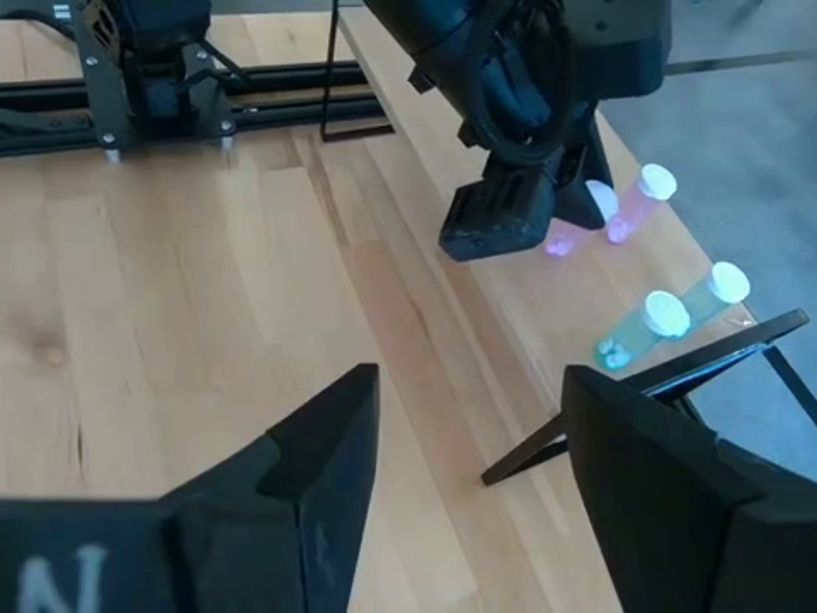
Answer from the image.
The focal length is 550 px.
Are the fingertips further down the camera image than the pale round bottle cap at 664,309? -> Yes.
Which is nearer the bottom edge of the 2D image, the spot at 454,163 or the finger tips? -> The finger tips are closer to the bottom edge than the spot at 454,163.
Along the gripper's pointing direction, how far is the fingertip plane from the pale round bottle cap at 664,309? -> Looks like 20.3 centimeters.
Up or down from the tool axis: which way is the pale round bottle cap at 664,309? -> You'd move down.
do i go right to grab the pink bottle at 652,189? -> Yes
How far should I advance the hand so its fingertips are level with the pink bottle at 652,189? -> The pink bottle at 652,189 is 28.5 centimeters ahead.
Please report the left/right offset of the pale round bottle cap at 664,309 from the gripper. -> Something like 13.4 centimeters to the right.
